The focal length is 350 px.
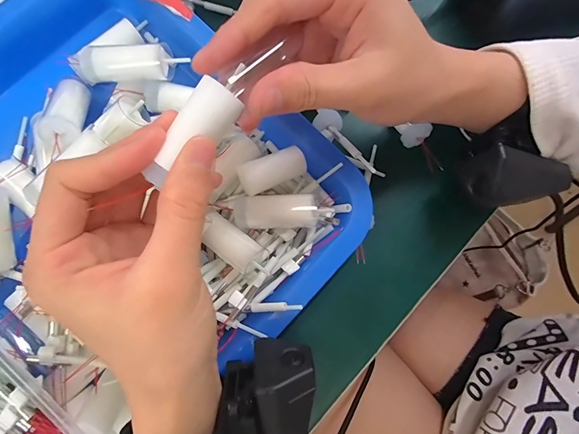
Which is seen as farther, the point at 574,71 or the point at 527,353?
the point at 527,353

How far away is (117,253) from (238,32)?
0.11m

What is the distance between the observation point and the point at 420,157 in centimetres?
25.0

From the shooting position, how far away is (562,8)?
254 millimetres

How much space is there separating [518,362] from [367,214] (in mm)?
276

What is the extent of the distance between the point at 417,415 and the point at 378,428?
48 millimetres

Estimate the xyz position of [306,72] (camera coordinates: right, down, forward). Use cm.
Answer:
(0.7, -6.1, 14.6)

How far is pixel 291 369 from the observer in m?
0.17

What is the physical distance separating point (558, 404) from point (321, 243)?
225mm

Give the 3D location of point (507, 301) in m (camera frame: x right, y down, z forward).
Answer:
(0.445, 0.172, 0.738)

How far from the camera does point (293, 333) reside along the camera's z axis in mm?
231

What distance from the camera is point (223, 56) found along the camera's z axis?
5.59 inches

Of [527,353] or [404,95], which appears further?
[527,353]

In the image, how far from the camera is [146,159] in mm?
135

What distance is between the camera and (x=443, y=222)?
9.64 inches

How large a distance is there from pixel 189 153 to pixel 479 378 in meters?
0.38

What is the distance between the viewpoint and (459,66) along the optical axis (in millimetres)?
176

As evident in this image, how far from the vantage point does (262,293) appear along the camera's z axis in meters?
0.22

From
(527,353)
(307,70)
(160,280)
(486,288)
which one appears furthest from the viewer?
(486,288)

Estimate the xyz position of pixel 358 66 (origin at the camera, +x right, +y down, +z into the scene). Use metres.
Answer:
(0.030, -0.065, 0.152)

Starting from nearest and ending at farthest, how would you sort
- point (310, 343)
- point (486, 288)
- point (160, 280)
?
point (160, 280), point (310, 343), point (486, 288)

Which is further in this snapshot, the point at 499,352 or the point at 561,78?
the point at 499,352

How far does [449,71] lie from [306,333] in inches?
6.87
